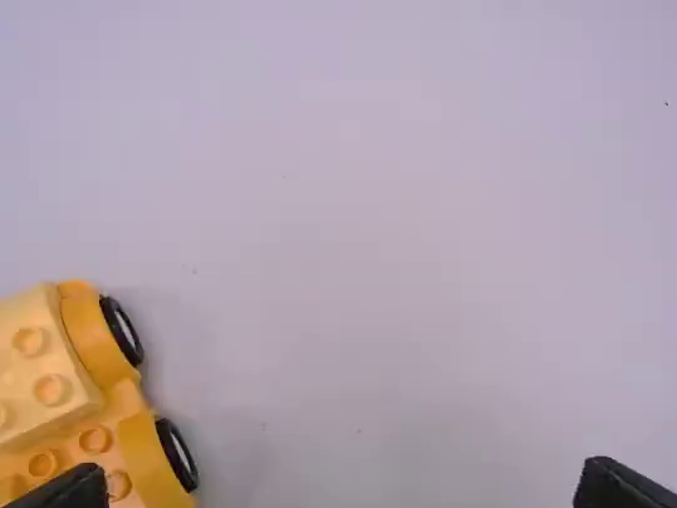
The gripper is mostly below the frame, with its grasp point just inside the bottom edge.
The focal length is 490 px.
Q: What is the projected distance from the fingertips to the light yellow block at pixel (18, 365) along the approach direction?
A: 0.052 m
